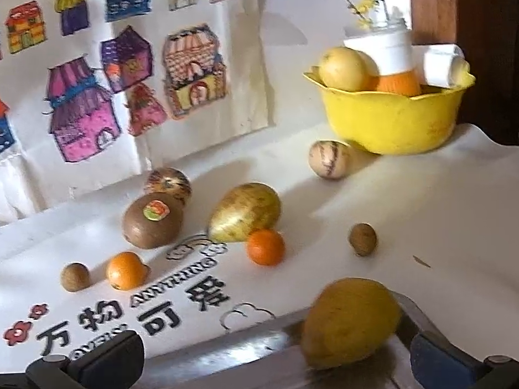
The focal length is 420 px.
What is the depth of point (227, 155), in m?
0.539
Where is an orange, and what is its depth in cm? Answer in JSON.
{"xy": [264, 244], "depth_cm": 36.0}
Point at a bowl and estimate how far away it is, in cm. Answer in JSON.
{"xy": [393, 124], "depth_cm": 44.2}
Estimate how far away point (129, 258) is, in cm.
35.3
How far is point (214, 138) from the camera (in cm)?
51.5
